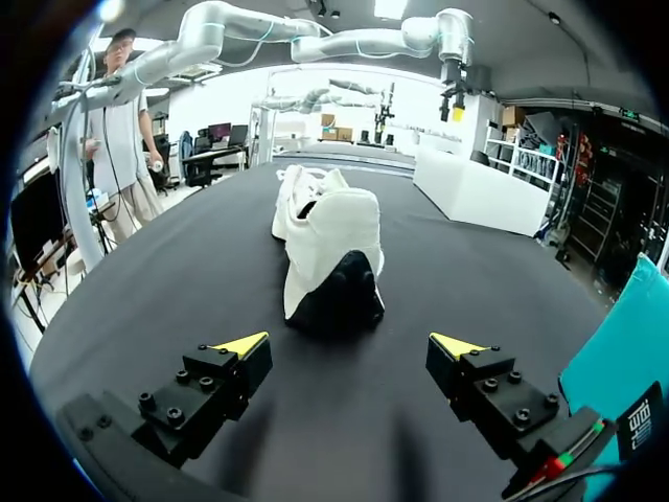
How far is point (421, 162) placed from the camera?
2.179 feet

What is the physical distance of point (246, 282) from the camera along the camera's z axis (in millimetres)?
223

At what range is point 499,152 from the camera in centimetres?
353.9

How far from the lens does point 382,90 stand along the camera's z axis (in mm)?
1287

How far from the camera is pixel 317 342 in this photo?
0.172 metres

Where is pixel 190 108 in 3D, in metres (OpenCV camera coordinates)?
(-3.951, -3.693, 3.382)

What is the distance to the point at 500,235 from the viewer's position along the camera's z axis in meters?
0.429

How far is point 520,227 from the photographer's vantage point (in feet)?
1.500

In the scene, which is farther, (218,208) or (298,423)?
(218,208)

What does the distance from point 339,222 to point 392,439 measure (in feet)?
0.492

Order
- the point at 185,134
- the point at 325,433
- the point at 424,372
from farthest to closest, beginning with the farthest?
the point at 185,134
the point at 424,372
the point at 325,433

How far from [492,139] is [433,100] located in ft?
5.001

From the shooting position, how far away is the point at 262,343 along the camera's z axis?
0.333 ft

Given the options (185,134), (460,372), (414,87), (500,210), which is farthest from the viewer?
(414,87)

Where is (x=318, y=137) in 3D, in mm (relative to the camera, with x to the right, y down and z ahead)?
(-645, -2414, 3930)

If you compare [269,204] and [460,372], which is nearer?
[460,372]

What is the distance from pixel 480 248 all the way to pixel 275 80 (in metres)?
2.219

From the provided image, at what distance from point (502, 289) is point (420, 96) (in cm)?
482.6

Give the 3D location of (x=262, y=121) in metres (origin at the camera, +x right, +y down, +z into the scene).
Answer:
(-0.824, -1.277, 1.666)

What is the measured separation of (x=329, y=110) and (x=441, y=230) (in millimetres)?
4272

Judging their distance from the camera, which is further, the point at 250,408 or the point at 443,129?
the point at 443,129

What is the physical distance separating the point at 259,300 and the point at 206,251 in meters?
0.138

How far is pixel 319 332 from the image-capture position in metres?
0.178
